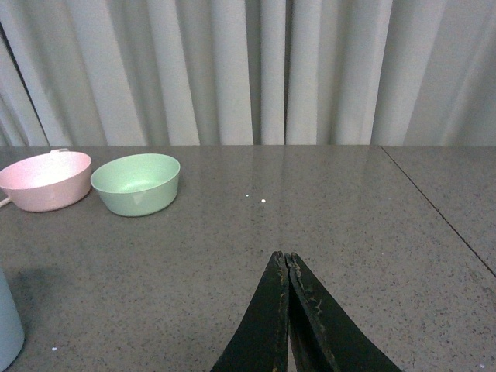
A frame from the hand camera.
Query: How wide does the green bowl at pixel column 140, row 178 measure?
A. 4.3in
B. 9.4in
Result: A
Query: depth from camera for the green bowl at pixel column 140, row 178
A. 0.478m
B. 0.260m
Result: A
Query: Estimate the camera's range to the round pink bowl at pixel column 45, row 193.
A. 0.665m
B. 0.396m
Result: B
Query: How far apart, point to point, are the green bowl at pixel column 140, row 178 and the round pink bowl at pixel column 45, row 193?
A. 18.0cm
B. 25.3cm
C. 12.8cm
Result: C
